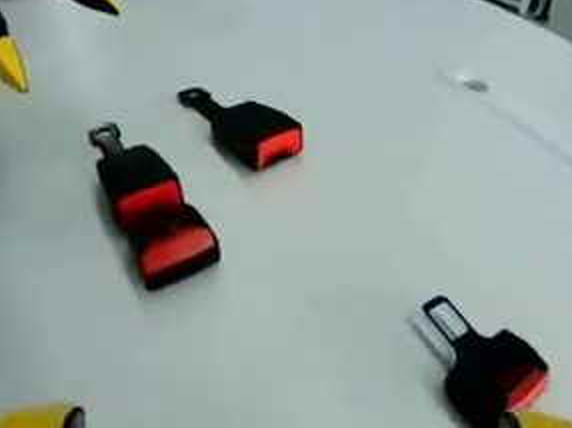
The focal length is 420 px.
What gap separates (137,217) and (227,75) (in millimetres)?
264

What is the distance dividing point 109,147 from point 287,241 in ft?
0.611

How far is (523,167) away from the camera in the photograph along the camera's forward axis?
1.231ft

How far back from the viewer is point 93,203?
30.3 cm

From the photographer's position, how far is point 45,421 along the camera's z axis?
8.7 centimetres

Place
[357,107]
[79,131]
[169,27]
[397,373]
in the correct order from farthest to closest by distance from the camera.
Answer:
[169,27], [357,107], [79,131], [397,373]

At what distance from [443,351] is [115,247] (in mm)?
222

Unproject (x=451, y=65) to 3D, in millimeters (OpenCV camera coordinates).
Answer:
(238, -215, 551)

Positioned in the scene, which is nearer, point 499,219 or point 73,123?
point 499,219

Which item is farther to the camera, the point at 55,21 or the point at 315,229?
the point at 55,21

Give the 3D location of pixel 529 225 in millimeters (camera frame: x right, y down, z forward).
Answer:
(204, 8, 313)

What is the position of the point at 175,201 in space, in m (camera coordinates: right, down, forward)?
(-0.074, -0.009, 0.277)

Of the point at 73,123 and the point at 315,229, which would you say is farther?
the point at 73,123

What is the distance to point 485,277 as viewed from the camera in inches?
10.65

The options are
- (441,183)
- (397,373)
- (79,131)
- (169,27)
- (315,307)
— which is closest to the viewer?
(397,373)

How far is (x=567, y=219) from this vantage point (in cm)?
32.3

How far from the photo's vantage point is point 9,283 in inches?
9.51

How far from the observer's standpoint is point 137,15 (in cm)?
66.3

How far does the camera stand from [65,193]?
0.310 metres

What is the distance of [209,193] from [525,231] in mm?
255

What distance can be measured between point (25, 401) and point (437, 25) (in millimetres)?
811

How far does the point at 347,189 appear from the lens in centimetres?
32.9

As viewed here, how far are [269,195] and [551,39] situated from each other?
0.879 meters
